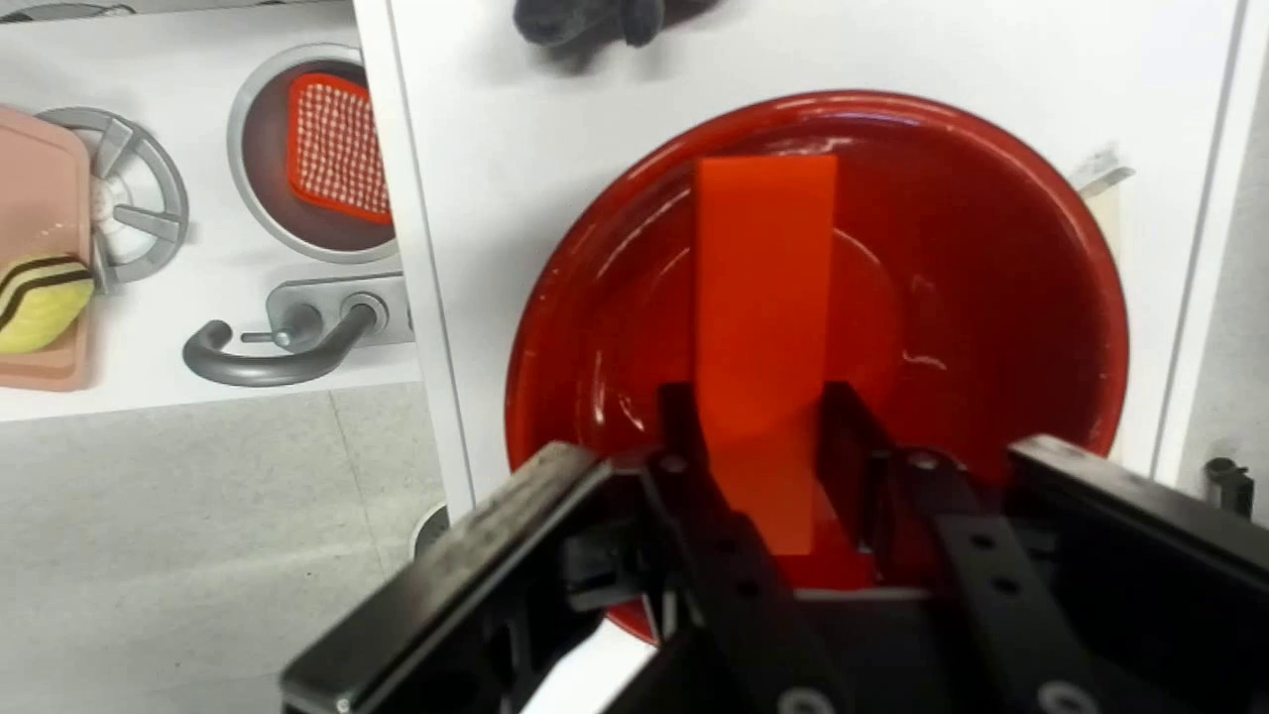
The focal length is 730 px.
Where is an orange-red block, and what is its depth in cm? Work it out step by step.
Pixel: (764, 289)
Edge pixels: (696, 355), (827, 356)
Apparent span = sqrt((827 - 696)^2 + (356 - 355)^2) = 131 px
Actual span: about 2.9 cm
Distance = focal length * actual span / apparent span = 730 * 2.9 / 131 = 16.2 cm
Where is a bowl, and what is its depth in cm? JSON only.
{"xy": [991, 258], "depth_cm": 18.5}
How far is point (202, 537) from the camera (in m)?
1.18
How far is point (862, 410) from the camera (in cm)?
15.1
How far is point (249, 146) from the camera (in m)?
0.56
